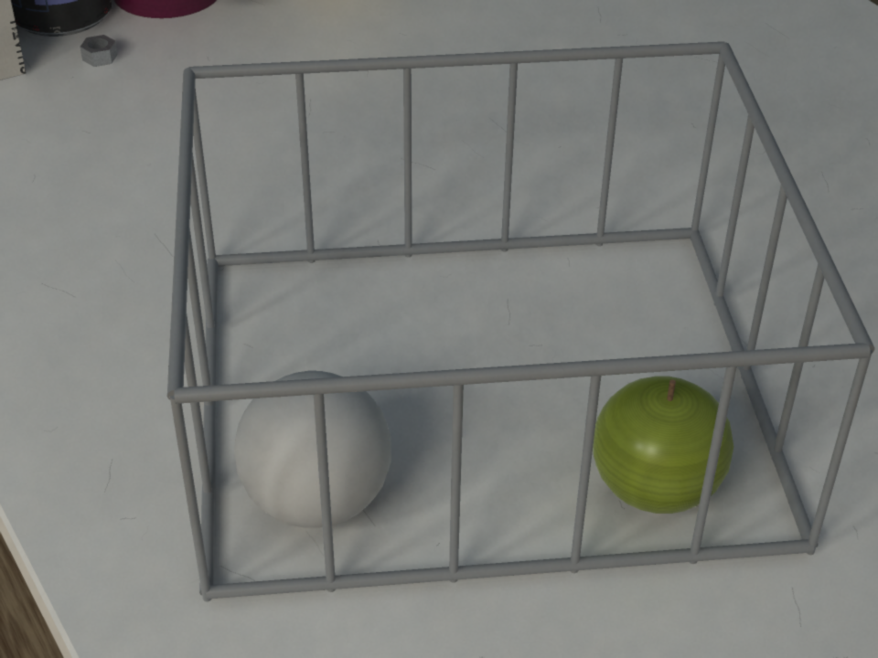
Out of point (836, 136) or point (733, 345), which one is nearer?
point (733, 345)

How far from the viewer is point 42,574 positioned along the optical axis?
608 millimetres

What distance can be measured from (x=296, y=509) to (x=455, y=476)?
73 mm

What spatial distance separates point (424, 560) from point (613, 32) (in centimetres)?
45.0

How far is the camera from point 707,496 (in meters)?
0.586

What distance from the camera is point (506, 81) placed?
0.893 meters

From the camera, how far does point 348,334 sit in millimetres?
720

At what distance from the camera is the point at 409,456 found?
2.164 ft

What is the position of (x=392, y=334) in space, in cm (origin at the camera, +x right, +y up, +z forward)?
(-2.3, -0.2, 72.1)

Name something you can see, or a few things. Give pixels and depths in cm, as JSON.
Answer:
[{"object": "ball", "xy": [291, 454], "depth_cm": 58.4}]

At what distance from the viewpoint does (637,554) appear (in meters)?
0.610

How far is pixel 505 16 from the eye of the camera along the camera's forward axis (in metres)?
0.951

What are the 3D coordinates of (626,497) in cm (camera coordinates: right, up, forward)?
(8.0, -7.2, 61.7)

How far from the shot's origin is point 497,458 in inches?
25.96

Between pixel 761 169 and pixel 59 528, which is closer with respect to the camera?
pixel 59 528

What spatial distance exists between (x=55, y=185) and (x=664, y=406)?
1.266ft

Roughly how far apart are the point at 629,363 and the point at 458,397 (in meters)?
0.064

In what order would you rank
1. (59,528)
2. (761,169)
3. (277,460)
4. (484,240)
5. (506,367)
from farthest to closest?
(761,169) → (484,240) → (59,528) → (277,460) → (506,367)
